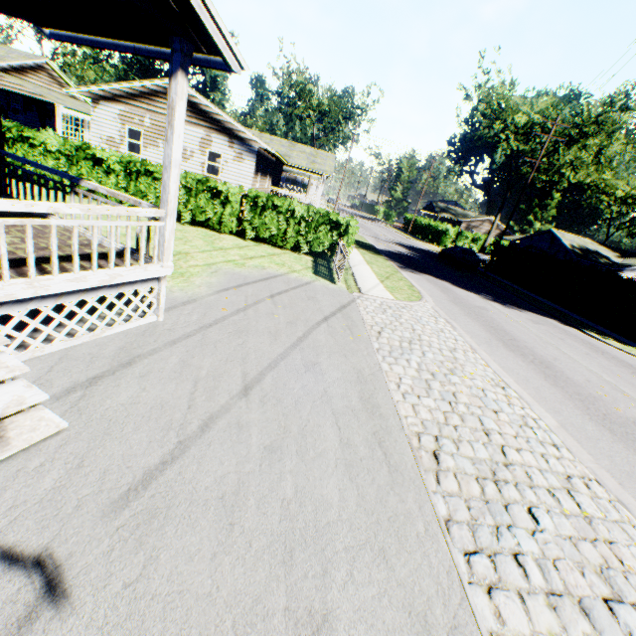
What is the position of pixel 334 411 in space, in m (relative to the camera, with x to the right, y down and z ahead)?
(0.26, 1.48, 5.00)

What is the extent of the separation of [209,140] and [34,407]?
833 inches

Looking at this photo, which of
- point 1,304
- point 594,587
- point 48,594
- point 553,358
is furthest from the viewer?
point 553,358

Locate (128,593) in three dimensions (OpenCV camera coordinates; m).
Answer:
(-1.42, 2.06, 2.38)

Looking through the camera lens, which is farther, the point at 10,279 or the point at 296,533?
the point at 10,279

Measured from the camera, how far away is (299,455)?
158 inches

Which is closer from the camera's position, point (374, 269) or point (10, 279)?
point (10, 279)

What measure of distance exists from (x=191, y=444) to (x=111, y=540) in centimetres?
116

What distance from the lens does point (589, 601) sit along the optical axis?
3.18 meters

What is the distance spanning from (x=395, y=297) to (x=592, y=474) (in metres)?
7.82

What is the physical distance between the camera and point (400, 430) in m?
5.00

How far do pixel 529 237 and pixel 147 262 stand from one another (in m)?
46.0

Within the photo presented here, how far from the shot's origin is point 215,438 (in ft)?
12.8

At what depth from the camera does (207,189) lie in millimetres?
13906

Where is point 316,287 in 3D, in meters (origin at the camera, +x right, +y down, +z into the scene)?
(-0.05, -1.05, 10.97)

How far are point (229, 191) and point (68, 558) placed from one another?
554 inches

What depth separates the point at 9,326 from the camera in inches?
157

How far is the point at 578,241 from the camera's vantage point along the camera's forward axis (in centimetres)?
3572

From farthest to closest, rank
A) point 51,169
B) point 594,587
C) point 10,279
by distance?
point 51,169 > point 10,279 > point 594,587

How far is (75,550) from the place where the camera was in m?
2.54

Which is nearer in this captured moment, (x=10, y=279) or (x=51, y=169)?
(x=10, y=279)

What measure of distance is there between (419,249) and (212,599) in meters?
34.2

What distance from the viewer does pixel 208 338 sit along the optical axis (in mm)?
6035
